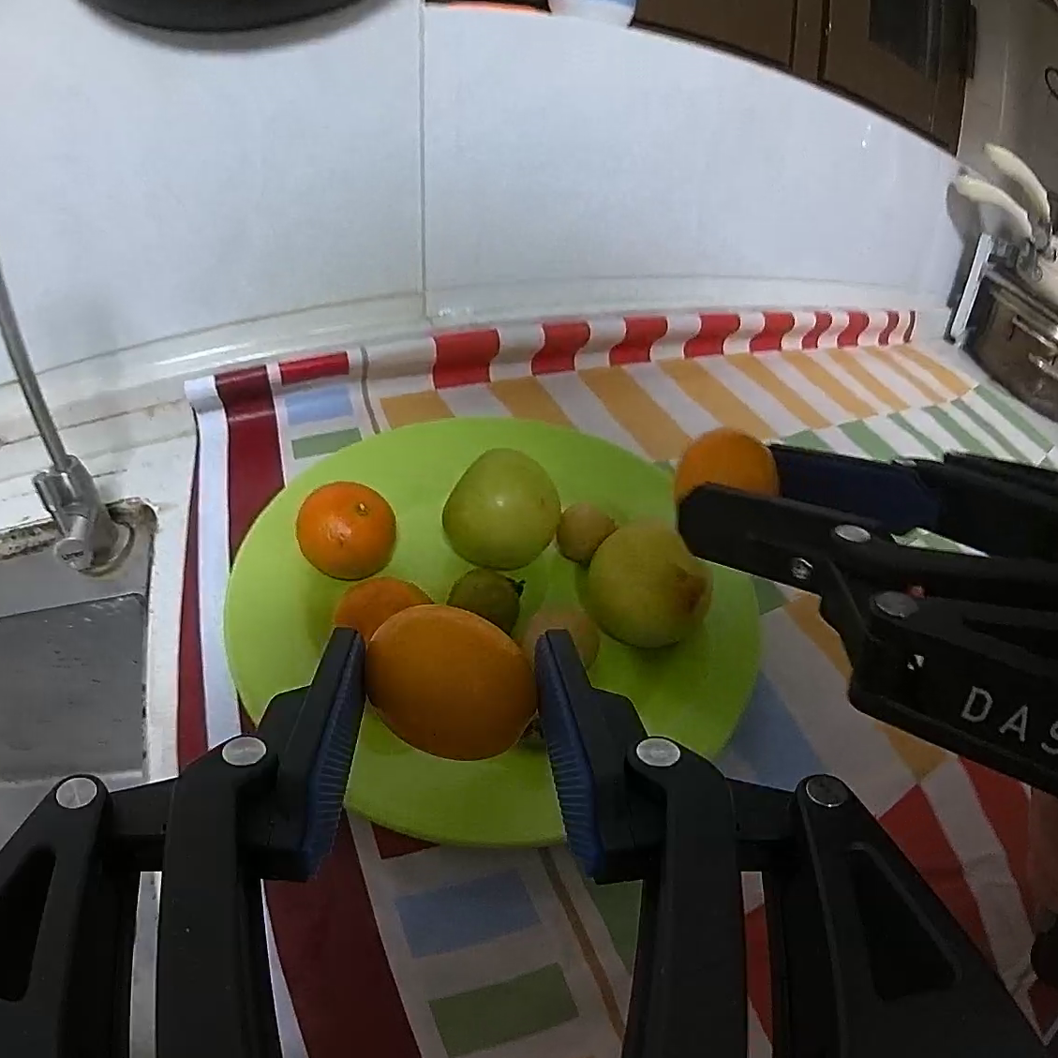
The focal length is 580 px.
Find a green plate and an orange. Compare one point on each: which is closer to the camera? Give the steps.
Green plate: at (692, 688), depth ≈ 19.4 cm
Orange: at (448, 683), depth ≈ 10.5 cm
Depths: 10.5 < 19.4
Closer to the camera: orange
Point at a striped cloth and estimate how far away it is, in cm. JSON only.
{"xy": [417, 959], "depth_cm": 13.2}
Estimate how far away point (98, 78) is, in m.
0.20
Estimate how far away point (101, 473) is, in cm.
31.3
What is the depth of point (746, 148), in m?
0.34
